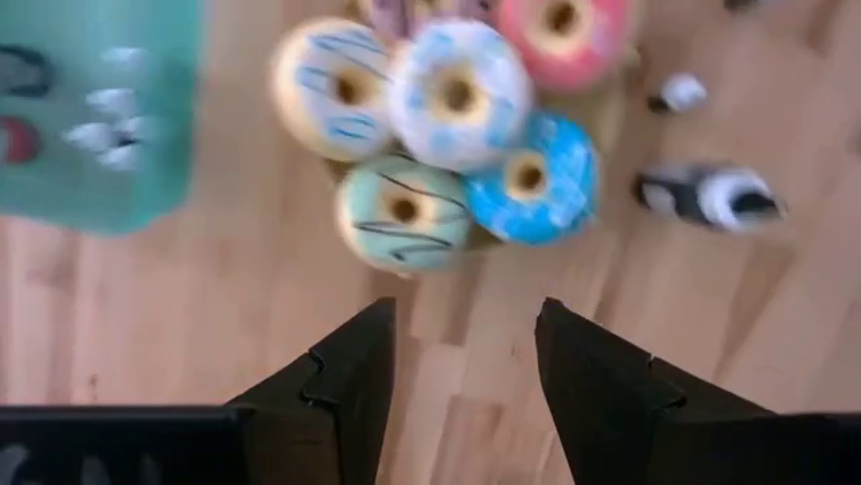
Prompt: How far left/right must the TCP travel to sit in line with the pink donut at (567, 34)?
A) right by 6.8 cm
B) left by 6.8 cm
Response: A) right by 6.8 cm

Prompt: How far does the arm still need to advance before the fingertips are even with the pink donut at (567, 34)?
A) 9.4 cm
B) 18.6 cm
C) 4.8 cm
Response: B) 18.6 cm

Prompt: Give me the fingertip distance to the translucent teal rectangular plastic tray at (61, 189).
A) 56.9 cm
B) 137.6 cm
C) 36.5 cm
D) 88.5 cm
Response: C) 36.5 cm

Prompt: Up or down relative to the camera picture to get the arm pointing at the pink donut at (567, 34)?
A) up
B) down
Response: A) up

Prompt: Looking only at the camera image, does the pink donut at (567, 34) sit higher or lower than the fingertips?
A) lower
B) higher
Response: B) higher

